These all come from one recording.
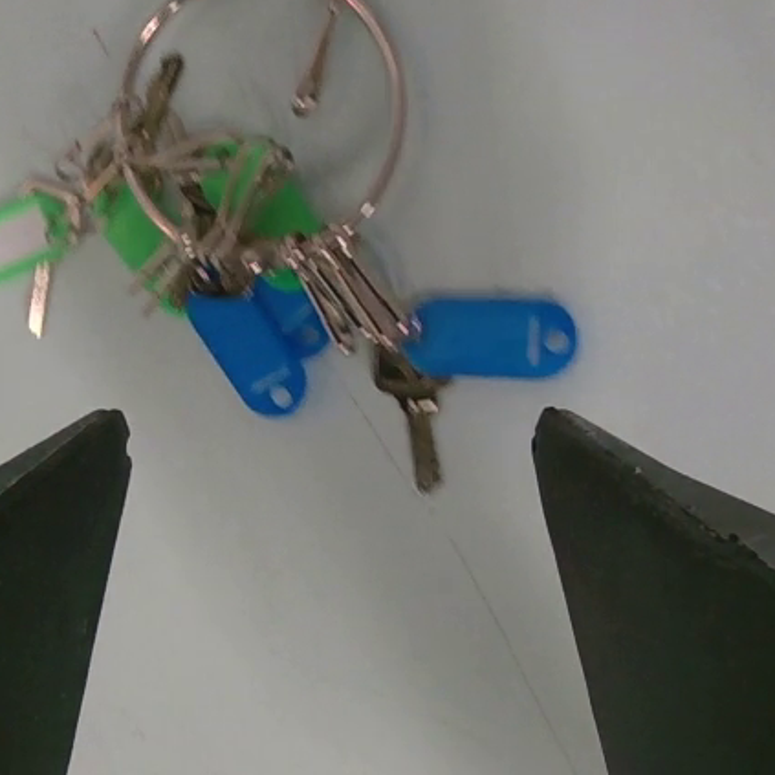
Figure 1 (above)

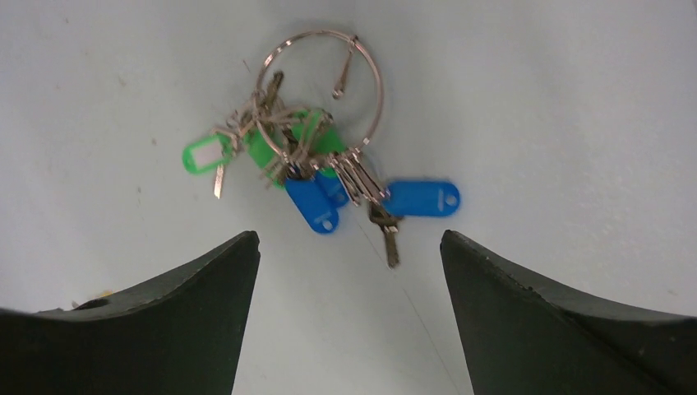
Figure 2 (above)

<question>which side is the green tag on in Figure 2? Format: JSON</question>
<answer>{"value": "left"}</answer>
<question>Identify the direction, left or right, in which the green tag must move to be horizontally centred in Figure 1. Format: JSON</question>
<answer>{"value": "right"}</answer>
